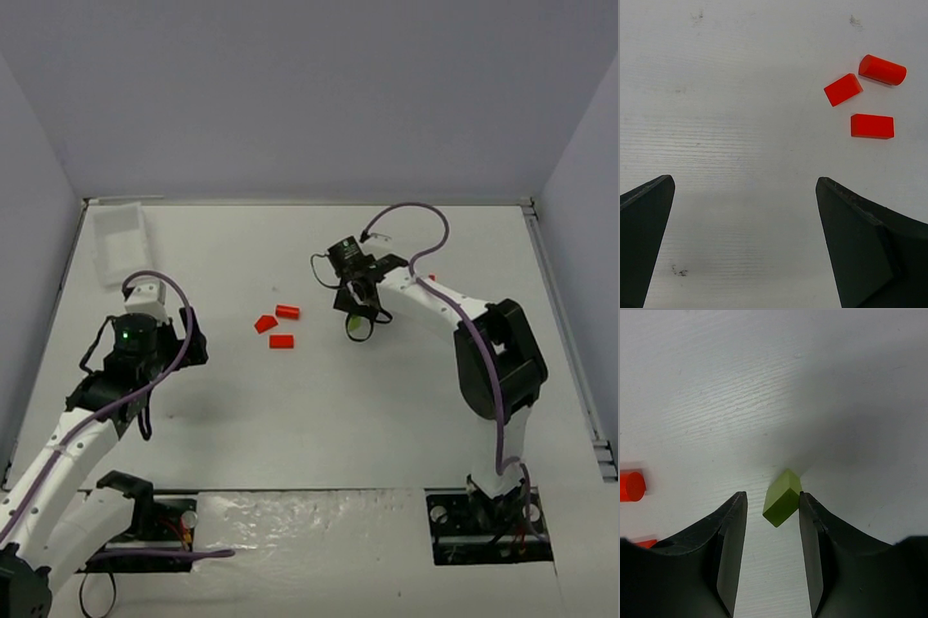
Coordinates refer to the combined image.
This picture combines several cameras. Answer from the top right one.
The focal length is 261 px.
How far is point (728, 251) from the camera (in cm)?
26.7
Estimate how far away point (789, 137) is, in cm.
29.3
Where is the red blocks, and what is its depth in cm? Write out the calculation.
Location: (872, 126)
Opposite edges: (851, 124), (893, 127)
Apparent size = √((893 − 851)² + (127 − 124)²) = 42 px
Real size ≈ 5.2 cm
Distance from the camera = focal length × real size ÷ apparent size = 261 × 5.2 ÷ 42 = 32.3 cm
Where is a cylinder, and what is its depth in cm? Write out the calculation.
Location: (882, 70)
Opposite edges: (860, 63), (904, 78)
Apparent size = √((904 − 860)² + (78 − 63)²) = 46 px
Real size ≈ 5.5 cm
Distance from the camera = focal length × real size ÷ apparent size = 261 × 5.5 ÷ 46 = 31.2 cm
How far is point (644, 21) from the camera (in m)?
0.276
